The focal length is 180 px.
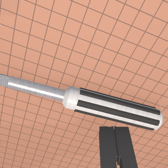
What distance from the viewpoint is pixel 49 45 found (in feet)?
0.392

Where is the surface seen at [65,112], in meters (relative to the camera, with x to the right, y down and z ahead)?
(-0.015, 0.024, 0.152)

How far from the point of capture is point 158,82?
0.131 m

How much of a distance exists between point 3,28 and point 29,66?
0.098ft

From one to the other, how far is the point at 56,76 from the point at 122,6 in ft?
0.214

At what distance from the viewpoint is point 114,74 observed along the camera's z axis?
0.425ft

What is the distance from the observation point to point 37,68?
0.426 ft

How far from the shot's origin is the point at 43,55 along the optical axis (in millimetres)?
124

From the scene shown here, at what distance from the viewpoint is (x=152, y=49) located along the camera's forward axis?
0.385ft

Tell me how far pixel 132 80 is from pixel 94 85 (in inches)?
1.10

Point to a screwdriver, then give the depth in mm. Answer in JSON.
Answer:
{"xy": [90, 102], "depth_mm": 125}

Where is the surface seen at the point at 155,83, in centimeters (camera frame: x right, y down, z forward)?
(5.3, -0.1, 13.2)

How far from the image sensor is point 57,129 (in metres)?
0.165

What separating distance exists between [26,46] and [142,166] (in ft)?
0.549

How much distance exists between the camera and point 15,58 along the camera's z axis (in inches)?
4.97
